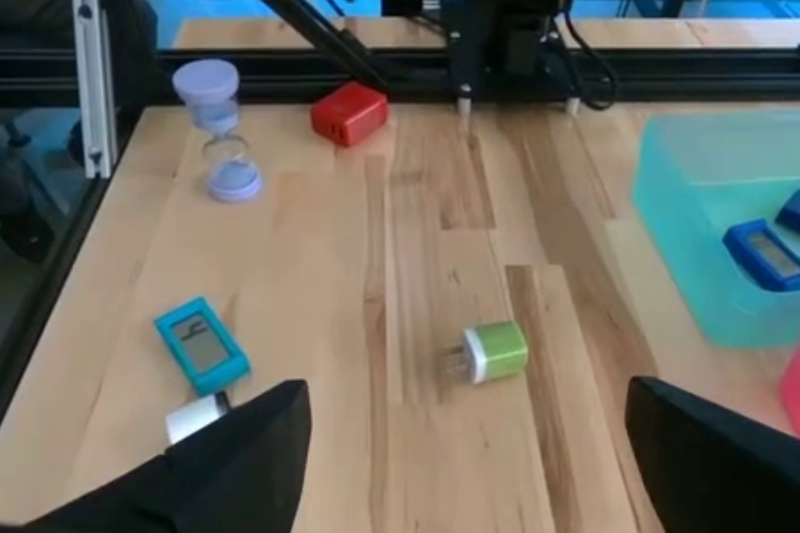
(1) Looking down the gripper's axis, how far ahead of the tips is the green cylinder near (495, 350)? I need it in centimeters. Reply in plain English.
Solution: The remaining forward travel before the fingers are even with the green cylinder near (495, 350) is 21.9 cm.
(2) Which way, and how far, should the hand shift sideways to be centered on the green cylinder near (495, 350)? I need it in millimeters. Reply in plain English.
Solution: To line the gripper up with the green cylinder near (495, 350), it needs to move 30 mm to the right.
